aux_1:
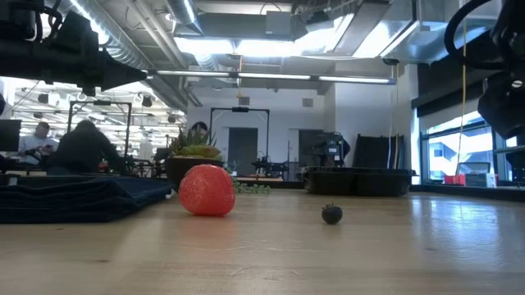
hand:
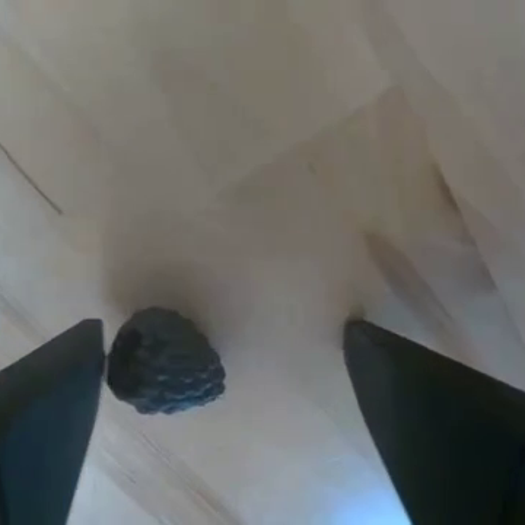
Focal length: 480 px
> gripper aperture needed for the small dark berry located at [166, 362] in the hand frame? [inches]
0.9 inches
